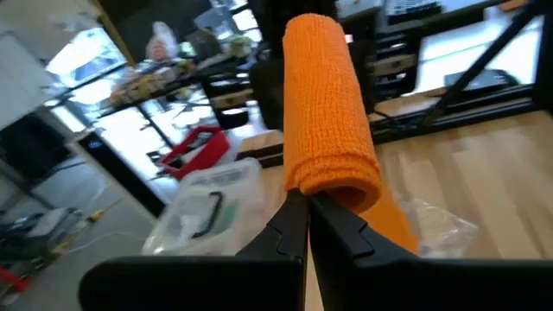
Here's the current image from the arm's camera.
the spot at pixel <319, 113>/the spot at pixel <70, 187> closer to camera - The spot at pixel <319, 113>.
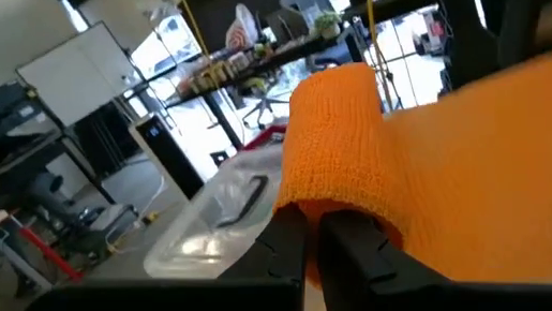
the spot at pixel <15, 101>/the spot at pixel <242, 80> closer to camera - The spot at pixel <242, 80>.
